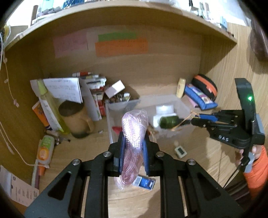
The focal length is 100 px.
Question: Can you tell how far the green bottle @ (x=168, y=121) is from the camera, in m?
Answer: about 0.275 m

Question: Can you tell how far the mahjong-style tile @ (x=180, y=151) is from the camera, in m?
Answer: about 0.246 m

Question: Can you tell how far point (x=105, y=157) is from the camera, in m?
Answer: about 0.072 m

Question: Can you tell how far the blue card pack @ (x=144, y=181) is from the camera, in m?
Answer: about 0.194 m

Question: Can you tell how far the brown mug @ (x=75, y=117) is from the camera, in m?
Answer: about 0.248 m

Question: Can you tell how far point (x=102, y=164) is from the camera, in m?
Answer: about 0.063 m

